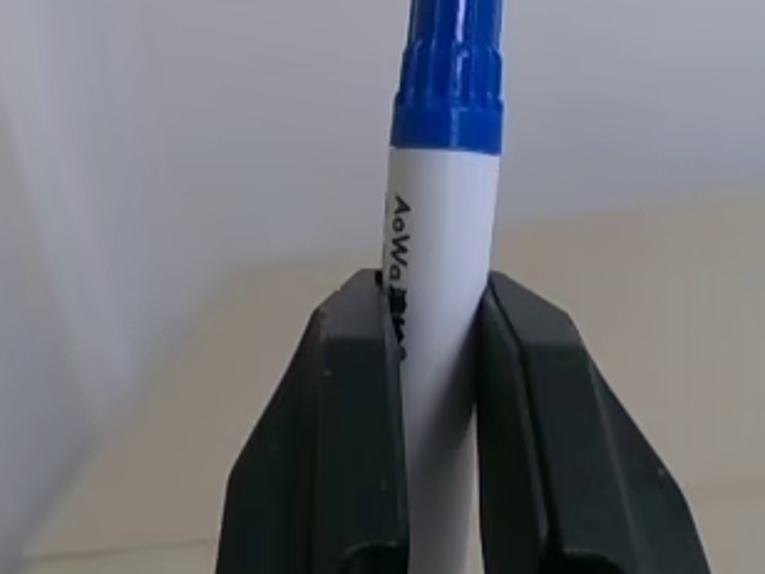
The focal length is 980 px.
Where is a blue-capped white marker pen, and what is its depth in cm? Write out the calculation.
Location: (448, 103)
Opposite edges: (389, 290), (481, 297)
Span in pixels = sqrt((481 - 389)^2 + (297 - 290)^2) = 92 px
Actual span ≈ 1.2 cm
Depth = focal length * actual span / span in pixels = 980 * 1.2 / 92 = 12.8 cm
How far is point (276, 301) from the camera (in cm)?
92.5
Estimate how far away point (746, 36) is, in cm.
93.4
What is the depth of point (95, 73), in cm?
102.3
